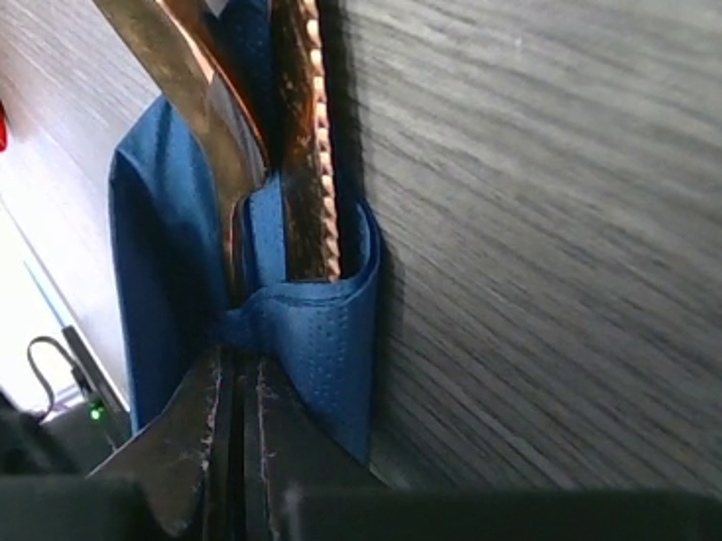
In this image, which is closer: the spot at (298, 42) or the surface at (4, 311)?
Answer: the spot at (298, 42)
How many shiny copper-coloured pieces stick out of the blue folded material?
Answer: There are two shiny copper-coloured pieces.
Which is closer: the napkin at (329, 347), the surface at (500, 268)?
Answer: the surface at (500, 268)
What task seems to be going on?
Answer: Handling cutlery in a folded cloth
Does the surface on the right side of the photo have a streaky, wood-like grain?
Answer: Yes, the grey surface there has a streaky, wood-like grain.
